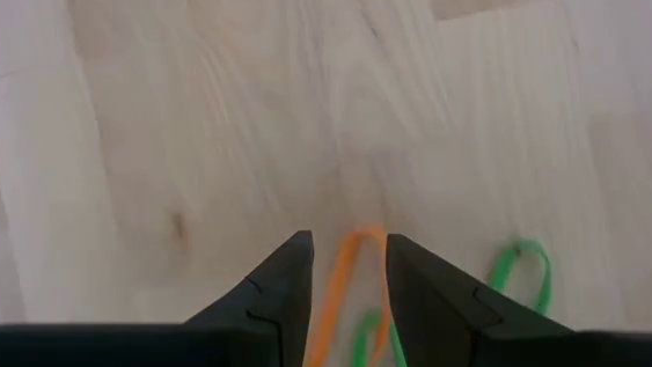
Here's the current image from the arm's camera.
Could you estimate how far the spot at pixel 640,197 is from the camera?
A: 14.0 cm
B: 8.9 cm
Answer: A: 14.0 cm
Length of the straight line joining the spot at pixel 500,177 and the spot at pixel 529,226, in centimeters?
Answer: 2.1 cm
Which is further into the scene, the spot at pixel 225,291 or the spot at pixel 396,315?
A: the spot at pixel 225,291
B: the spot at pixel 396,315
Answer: A: the spot at pixel 225,291
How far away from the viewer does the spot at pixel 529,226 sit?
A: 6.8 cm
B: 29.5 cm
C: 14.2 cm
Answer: C: 14.2 cm
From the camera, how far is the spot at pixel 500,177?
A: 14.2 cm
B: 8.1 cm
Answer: A: 14.2 cm
